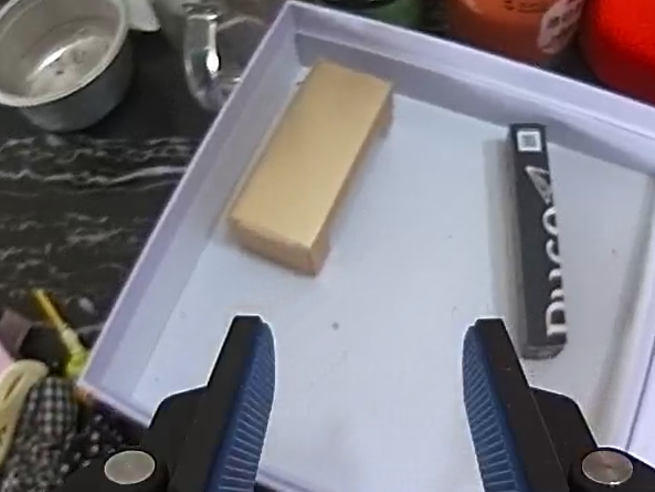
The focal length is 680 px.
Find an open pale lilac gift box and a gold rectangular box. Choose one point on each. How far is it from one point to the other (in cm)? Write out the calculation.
Open pale lilac gift box: pixel (382, 397), depth ≈ 30.6 cm
Gold rectangular box: pixel (313, 166), depth ≈ 32.5 cm
Difference in the image plane ≈ 11.3 cm
Depth difference = 32.5 - 30.6 = 1.9 cm
Distance = √(difference in the image plane² + depth difference²) = √(11.3² + 1.9²) = 11.5 cm
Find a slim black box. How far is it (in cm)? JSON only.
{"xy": [537, 238], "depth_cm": 31.5}
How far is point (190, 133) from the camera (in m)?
0.39
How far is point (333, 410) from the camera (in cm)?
30.3
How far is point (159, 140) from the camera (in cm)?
38.4
